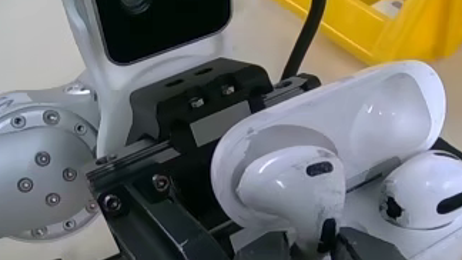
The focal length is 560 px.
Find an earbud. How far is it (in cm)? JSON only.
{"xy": [290, 177], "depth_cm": 10.9}
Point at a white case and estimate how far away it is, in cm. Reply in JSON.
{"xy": [368, 169], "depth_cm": 12.7}
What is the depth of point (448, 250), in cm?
12.7
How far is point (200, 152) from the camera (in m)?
0.166
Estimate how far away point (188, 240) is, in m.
0.134
